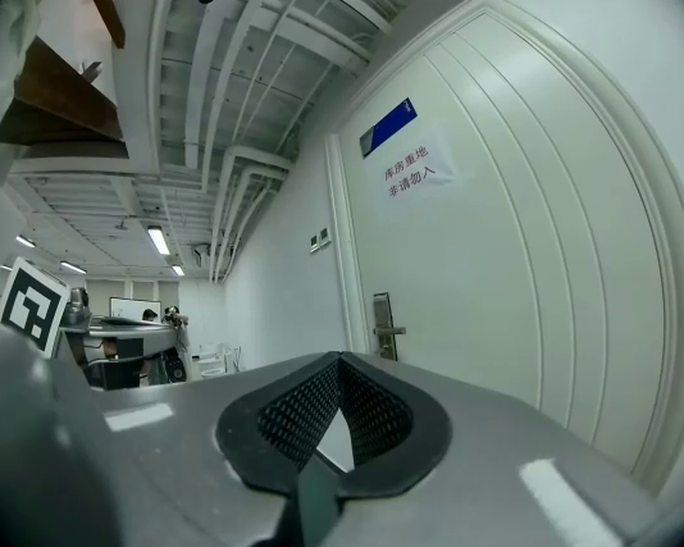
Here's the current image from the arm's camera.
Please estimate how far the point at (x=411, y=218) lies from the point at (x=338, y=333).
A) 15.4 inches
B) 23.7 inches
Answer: B) 23.7 inches
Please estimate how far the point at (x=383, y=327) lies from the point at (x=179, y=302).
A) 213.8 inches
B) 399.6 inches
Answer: A) 213.8 inches
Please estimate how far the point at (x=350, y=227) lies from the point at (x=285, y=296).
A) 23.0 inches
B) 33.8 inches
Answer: B) 33.8 inches
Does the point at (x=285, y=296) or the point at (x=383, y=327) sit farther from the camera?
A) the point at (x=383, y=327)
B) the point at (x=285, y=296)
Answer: B) the point at (x=285, y=296)
